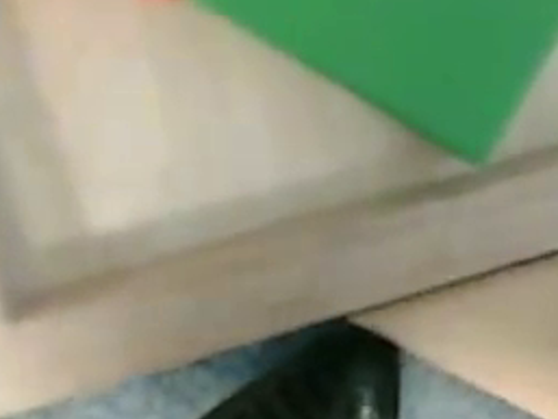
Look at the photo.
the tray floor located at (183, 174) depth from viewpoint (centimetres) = 11
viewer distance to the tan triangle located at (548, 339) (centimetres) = 11
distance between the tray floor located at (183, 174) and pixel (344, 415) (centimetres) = 3
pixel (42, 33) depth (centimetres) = 10
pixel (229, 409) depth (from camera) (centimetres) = 11
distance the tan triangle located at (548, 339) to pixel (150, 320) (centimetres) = 4
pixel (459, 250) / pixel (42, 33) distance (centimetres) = 5
